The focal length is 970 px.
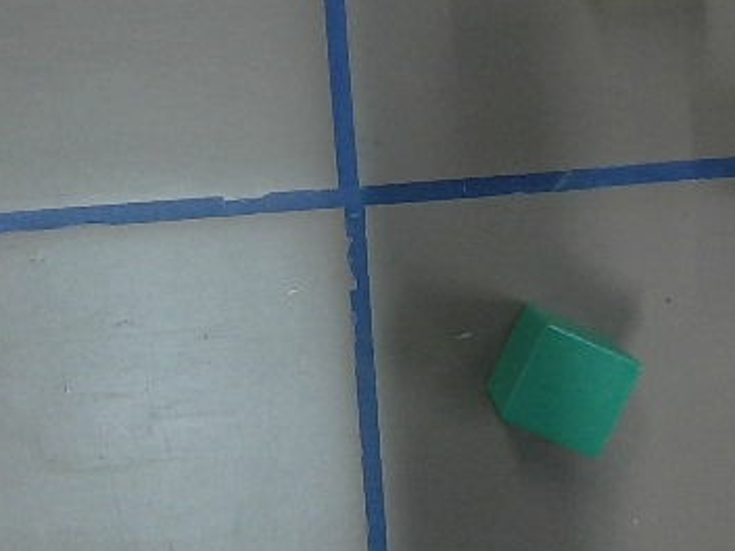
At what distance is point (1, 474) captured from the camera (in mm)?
492

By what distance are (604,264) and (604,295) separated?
0.62 inches

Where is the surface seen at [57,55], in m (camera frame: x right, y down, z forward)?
(-0.148, -0.106, 0.456)

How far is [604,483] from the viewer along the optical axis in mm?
505

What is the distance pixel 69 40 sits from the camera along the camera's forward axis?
455 mm

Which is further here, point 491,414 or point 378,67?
point 491,414

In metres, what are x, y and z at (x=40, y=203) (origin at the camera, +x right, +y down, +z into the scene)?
(-0.160, -0.035, 0.468)

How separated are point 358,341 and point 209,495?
11.1cm

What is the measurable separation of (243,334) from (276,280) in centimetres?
3.2

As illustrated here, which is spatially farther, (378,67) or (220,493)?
(220,493)

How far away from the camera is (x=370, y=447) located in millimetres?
497

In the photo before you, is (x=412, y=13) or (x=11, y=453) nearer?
(x=412, y=13)

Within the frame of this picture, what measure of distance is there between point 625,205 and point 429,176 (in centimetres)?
9.8

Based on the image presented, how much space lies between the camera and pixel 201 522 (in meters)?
0.501

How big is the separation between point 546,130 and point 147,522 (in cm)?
28.3

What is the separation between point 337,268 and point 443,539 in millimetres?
153

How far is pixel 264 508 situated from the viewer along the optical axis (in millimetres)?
500

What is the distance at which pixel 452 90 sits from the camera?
1.532 feet

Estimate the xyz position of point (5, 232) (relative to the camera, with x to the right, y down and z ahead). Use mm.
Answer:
(-178, -21, 470)

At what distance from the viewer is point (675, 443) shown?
503mm

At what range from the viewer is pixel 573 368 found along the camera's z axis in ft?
1.441
